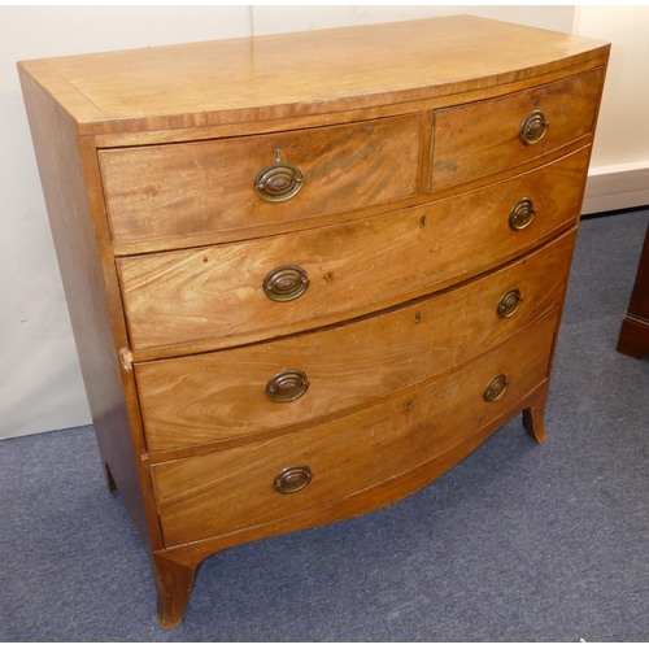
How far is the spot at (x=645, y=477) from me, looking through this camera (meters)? 2.657 m
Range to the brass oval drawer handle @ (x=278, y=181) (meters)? 1.866 m
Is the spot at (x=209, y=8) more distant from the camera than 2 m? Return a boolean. true
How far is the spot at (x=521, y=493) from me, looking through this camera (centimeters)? 262.2 cm
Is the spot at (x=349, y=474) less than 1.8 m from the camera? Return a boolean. false
